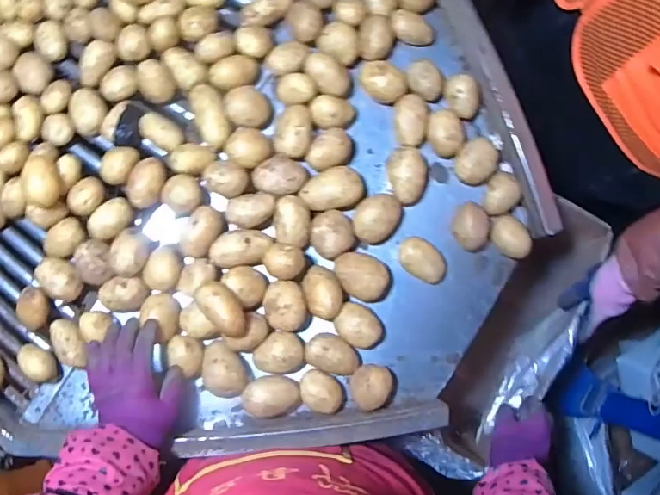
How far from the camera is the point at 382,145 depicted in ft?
2.219

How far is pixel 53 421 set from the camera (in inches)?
23.91

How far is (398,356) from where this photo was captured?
0.651 m

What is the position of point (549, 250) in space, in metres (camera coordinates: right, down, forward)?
(0.376, 0.012, 0.847)

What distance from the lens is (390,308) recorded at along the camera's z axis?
2.165ft

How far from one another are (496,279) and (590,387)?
59.1 cm

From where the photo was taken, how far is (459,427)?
2.826 ft

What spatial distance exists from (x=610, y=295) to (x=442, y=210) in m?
0.264

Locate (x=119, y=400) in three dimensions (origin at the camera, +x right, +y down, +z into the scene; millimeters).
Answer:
(-225, 174, 538)

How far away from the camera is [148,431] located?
52.5 cm

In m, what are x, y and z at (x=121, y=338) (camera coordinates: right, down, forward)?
(-0.233, 0.108, 0.565)

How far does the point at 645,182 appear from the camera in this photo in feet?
2.264

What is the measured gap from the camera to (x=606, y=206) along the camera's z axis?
86.4 cm

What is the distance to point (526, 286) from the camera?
34.63 inches
